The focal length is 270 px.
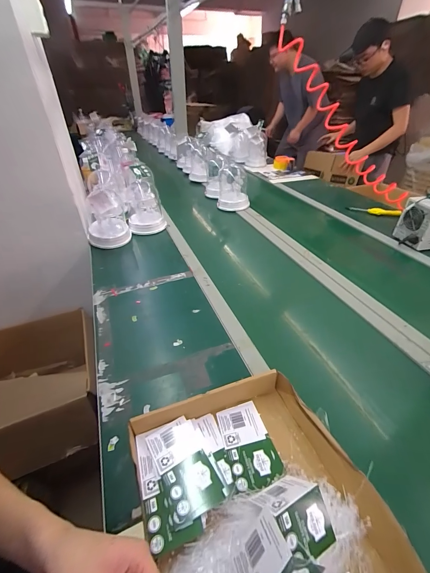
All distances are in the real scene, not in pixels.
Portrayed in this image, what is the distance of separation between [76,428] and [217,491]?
1.760 ft

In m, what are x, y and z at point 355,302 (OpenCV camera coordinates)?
(0.395, 0.045, 0.757)

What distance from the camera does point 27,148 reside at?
33.12 inches

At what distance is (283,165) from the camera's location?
191.0cm

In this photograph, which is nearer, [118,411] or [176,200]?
[118,411]

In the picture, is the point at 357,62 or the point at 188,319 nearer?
the point at 188,319

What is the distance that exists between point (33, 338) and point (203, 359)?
917 mm

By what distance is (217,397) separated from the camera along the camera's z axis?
476mm

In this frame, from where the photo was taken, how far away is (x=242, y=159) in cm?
203.8

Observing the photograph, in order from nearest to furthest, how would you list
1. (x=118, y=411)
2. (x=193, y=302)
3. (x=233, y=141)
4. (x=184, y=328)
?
(x=118, y=411), (x=184, y=328), (x=193, y=302), (x=233, y=141)

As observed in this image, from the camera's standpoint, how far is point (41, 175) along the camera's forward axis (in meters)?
0.884

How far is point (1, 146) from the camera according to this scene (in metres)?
0.820

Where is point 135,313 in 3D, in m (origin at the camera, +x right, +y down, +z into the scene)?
(-0.208, 0.072, 0.709)

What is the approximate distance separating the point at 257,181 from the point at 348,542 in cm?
177.4

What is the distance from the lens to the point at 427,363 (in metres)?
0.572

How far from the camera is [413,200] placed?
943 millimetres

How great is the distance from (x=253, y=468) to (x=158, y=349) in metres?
0.309

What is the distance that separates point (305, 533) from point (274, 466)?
0.332ft

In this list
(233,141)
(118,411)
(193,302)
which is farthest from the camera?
(233,141)

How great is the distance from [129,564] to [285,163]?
208.4 centimetres

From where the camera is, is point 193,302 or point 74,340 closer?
point 193,302

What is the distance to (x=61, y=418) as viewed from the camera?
74.1cm

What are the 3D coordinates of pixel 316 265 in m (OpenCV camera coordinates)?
(0.337, -0.071, 0.898)
